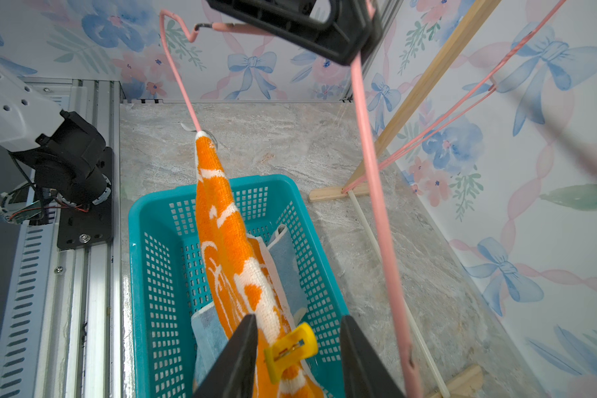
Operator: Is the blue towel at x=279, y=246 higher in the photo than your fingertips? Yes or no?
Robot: yes
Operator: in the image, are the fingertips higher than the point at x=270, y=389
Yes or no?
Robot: yes
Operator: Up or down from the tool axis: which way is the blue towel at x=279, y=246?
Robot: down
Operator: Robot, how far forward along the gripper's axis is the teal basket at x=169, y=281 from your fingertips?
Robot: 7.9 inches
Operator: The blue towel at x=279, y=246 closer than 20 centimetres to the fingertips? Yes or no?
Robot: no
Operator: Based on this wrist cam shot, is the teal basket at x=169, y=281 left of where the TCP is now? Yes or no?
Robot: yes
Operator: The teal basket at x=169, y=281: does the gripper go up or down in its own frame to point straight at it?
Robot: down
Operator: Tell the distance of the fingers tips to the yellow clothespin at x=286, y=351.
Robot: 0.5 inches
